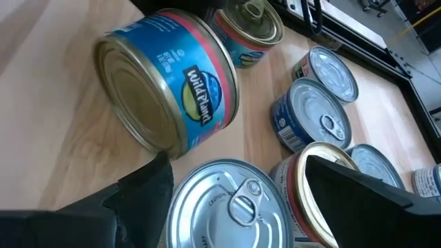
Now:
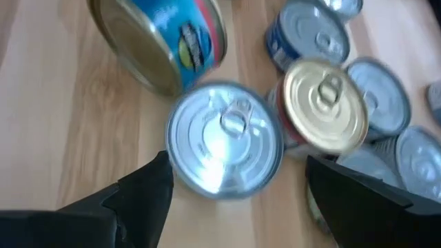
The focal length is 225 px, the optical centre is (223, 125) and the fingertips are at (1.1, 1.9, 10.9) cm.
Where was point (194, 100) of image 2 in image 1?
[201, 179]
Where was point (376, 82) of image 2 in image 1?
[376, 169]
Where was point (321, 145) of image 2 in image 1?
[334, 243]
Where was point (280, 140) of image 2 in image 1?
[291, 234]
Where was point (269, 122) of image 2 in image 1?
[279, 211]
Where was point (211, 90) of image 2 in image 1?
[220, 169]
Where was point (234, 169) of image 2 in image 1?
out of view
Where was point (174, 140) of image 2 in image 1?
[175, 228]
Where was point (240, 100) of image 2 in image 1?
[250, 183]
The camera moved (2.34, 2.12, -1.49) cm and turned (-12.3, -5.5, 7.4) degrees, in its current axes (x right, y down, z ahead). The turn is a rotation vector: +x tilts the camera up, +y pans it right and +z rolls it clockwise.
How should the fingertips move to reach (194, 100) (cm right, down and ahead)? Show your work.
Match in image 1: (201, 179)
Lens distortion: small
Corrected for the turn = (201, 179) rotated by (12.3, 5.5, -7.4) degrees = (227, 131)
Shift in x = 227 - 194 = 33 px
Pixels from centre = 227 - 223 = 4 px
Depth = (focal length × move right - pixels from centre × move ahead) / shift = (225 × 2.34 - 4 × (-1.49)) / 33 = (526.5 - (-5.96)) / 33 = 532.46 / 33 = 16.1 cm
Right of the camera = (x - centre x) × depth / focal length = (194 - 223) × 16.1 / 225 = -2.1 cm
Down from the camera = (y - centre y) × depth / focal length = (100 - 125) × 16.1 / 225 = -1.8 cm
Offset = (right, down, depth) - fingertips = (-2.1, -1.8, 16.1) - (1.1, 1.9, 10.9) = (-3.2, -3.7, 5.2) cm
If I closed now, would that point be between the fingertips? no
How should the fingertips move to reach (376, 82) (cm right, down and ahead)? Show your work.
Match in image 1: (376, 169)
Lens distortion: small
Corrected for the turn = (376, 169) rotated by (12.3, 5.5, -7.4) degrees = (410, 99)
Shift in x = 410 - 376 = 34 px
Pixels from centre = 410 - 223 = 187 px
Depth = (focal length × move right - pixels from centre × move ahead) / shift = (225 × 2.34 - 187 × (-1.49)) / 34 = (526.5 - (-278.63)) / 34 = 805.13 / 34 = 23.7 cm
Right of the camera ≈ 16.3 cm
Down from the camera ≈ -4.6 cm
Offset = (right, down, depth) - fingertips = (16.3, -4.6, 23.7) - (1.1, 1.9, 10.9) = (15.2, -6.5, 12.8) cm
If I closed now, would that point be between the fingertips? no
